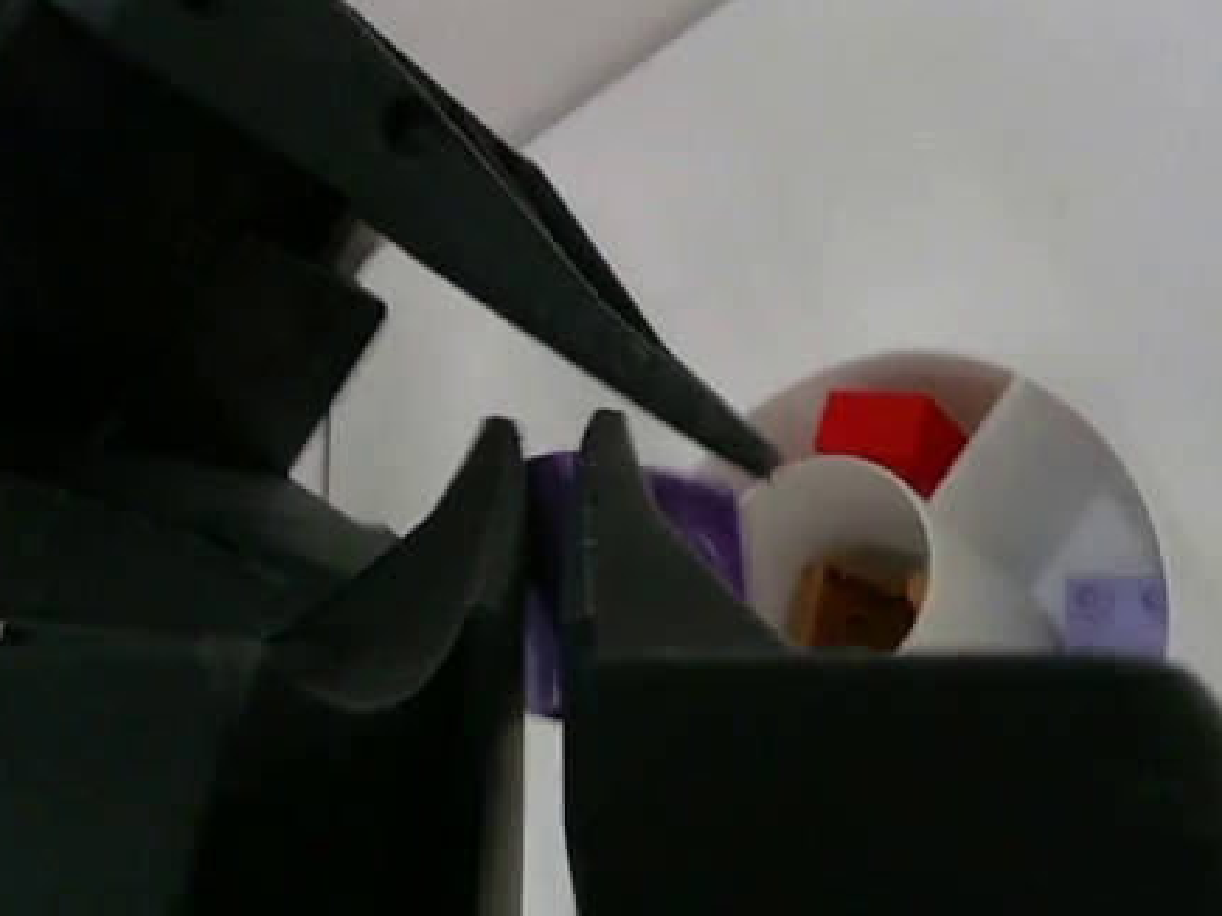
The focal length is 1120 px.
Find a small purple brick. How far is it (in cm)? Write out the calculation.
Pixel: (1113, 611)
Endpoints: (1066, 616), (1167, 616)
Span in the image = 1167 - 1066 = 101 px
Actual span: about 2.6 cm
Distance from the camera = focal length * actual span / span in the image = 1120 * 2.6 / 101 = 28.8 cm
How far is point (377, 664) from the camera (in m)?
0.071
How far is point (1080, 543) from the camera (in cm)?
30.6
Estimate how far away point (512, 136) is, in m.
0.685
